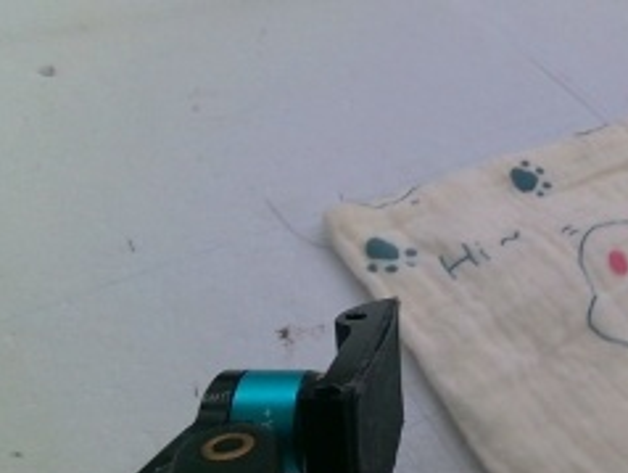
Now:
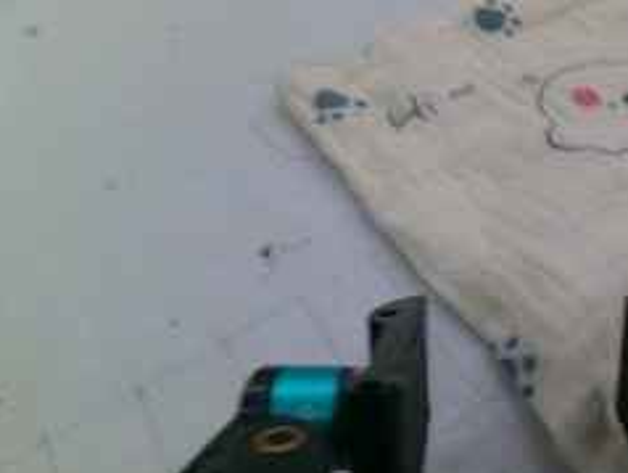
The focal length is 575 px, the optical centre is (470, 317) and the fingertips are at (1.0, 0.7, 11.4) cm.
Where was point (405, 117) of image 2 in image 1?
[457, 262]
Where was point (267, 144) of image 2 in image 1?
[286, 226]
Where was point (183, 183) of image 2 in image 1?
[205, 254]
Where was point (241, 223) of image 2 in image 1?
[261, 301]
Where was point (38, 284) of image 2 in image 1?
[58, 337]
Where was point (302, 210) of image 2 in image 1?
[317, 296]
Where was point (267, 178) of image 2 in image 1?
[288, 262]
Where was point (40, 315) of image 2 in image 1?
[62, 370]
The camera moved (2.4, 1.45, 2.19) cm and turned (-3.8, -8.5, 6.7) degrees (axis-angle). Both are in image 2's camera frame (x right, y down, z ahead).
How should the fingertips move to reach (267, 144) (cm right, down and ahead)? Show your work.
Same point in image 1: (286, 226)
Lens distortion: small
Corrected for the turn = (286, 226) rotated by (3.8, 8.5, -6.7) degrees = (364, 207)
Parallax in x = 364 − 267 = 97 px
Pixels from centre = 364 − 470 = -106 px
Depth = (focal length × move right − pixels from centre × move ahead) / parallax = (575 × 2.4 − (-106) × 2.19) / 97 = (1380 − (-232.14)) / 97 = 1612.14 / 97 = 16.6 cm
Right of the camera = (x − centre x) × depth / focal length = (267 − 470) × 16.6 / 575 = -5.9 cm
Down from the camera = (y − centre y) × depth / focal length = (144 − 317) × 16.6 / 575 = -5.0 cm
From the fingertips = (right, down, depth) − fingertips = (-5.9, -5.0, 16.6) − (1.0, 0.7, 11.4) = (-6.9, -5.7, 5.2) cm
Is that point where the fingertips would close? no
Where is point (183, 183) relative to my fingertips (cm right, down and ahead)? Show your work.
Same point in image 1: (205, 254)
Lens distortion: small
Corrected for the turn = (205, 254) rotated by (3.8, 8.5, -6.7) degrees = (293, 245)
Parallax in x = 293 − 183 = 110 px
Pixels from centre = 293 − 470 = -177 px
Depth = (focal length × move right − pixels from centre × move ahead) / parallax = (575 × 2.4 − (-177) × 2.19) / 110 = (1380 − (-387.63)) / 110 = 1767.63 / 110 = 16.1 cm
Right of the camera = (x − centre x) × depth / focal length = (183 − 470) × 16.1 / 575 = -8.0 cm
Down from the camera = (y − centre y) × depth / focal length = (183 − 317) × 16.1 / 575 = -3.8 cm
From the fingertips = (right, down, depth) − fingertips = (-8.0, -3.8, 16.1) − (1.0, 0.7, 11.4) = (-9.0, -4.5, 4.7) cm
Is that point where the fingertips would close? no
